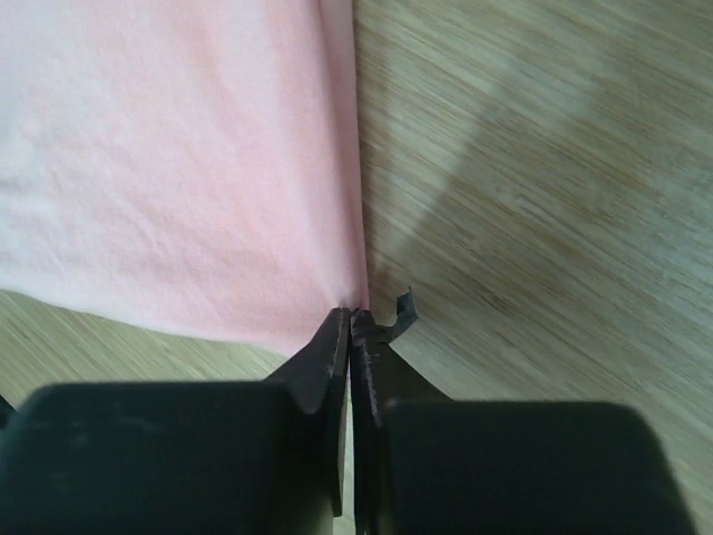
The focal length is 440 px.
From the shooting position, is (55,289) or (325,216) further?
(55,289)

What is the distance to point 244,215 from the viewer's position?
15.4 centimetres

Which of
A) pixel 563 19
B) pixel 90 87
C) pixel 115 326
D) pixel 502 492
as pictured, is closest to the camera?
pixel 502 492

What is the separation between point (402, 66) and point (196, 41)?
0.070 m

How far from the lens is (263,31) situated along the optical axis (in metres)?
0.124

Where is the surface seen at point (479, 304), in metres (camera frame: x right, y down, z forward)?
(0.037, 0.011, 0.133)

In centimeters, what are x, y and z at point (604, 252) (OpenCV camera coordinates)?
(6.3, -0.4, 11.1)

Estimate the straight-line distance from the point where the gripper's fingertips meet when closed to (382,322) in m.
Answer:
0.012

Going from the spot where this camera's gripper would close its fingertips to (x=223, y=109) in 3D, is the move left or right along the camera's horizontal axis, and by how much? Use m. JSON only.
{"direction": "left", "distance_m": 0.042}

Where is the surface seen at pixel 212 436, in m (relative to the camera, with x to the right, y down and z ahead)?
(-0.011, 0.013, 0.032)

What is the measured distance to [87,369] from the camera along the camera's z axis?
0.907ft

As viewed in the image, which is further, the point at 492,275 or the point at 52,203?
the point at 52,203

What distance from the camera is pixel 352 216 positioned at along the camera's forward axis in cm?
13.7

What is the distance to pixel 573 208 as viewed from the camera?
0.111 metres

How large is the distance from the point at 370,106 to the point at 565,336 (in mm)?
86

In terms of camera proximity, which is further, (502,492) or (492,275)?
(492,275)

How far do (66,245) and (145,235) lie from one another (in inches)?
1.94

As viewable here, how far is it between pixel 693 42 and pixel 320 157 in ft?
0.301

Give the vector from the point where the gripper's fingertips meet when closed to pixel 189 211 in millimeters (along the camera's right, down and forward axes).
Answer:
(-60, -39, 14)

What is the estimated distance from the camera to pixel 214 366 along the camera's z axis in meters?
0.208

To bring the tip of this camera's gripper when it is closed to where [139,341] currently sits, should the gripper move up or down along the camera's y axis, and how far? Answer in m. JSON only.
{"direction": "down", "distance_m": 0.022}

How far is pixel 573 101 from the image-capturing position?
0.337 ft

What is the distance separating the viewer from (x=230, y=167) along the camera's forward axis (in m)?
0.150

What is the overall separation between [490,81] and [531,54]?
0.43 inches

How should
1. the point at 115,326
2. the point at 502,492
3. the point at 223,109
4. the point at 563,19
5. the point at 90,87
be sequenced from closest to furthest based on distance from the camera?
1. the point at 502,492
2. the point at 563,19
3. the point at 223,109
4. the point at 90,87
5. the point at 115,326

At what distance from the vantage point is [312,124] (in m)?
0.128

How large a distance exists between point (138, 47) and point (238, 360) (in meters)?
0.130
